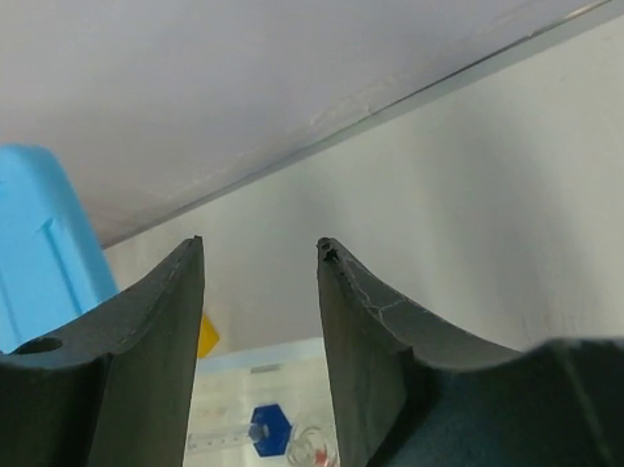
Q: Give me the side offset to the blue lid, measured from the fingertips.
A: left 14.6 cm
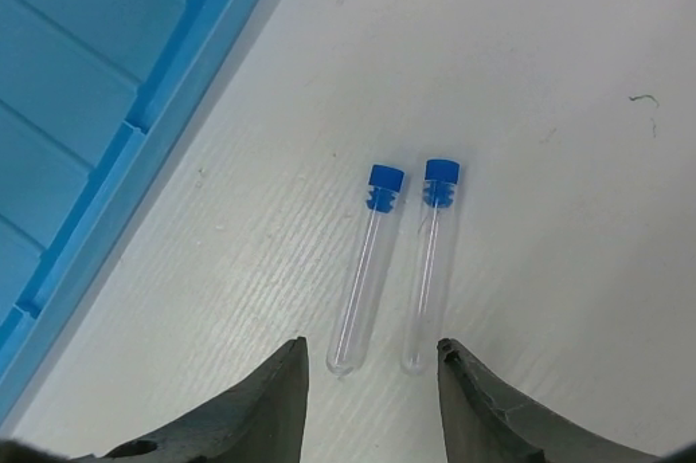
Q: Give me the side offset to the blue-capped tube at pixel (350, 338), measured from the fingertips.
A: left 1.0 cm
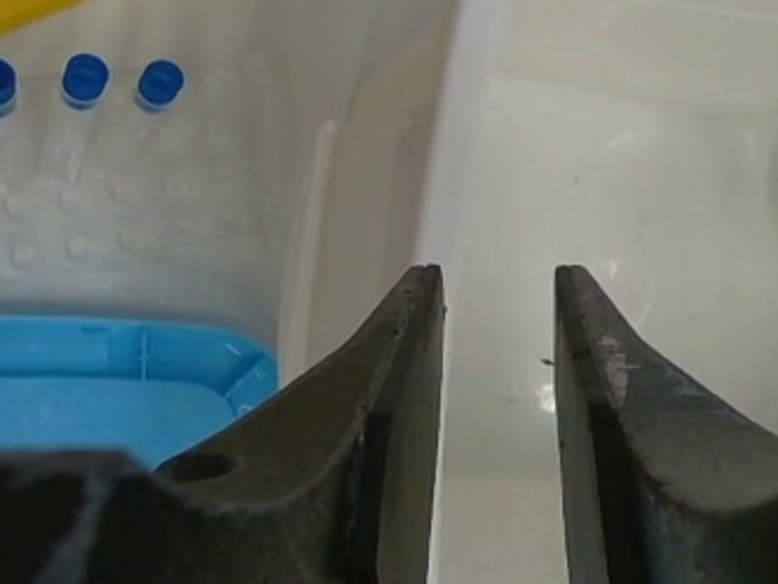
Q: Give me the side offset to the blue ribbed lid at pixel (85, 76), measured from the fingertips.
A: left 12.7 cm
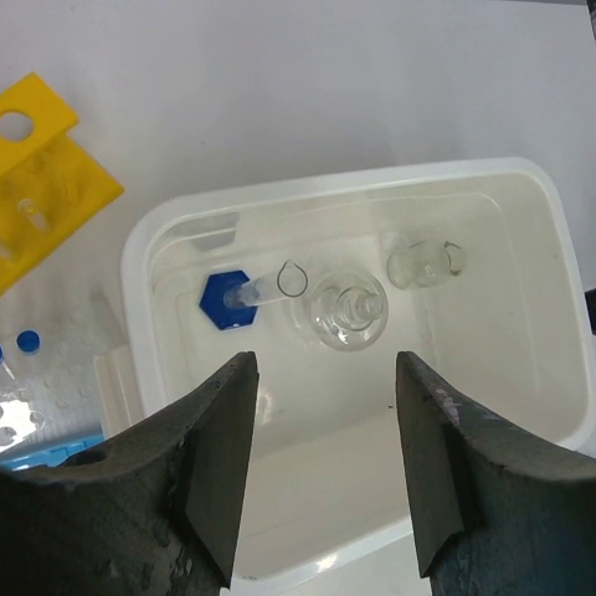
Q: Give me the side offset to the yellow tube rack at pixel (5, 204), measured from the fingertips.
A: left 25.0 cm
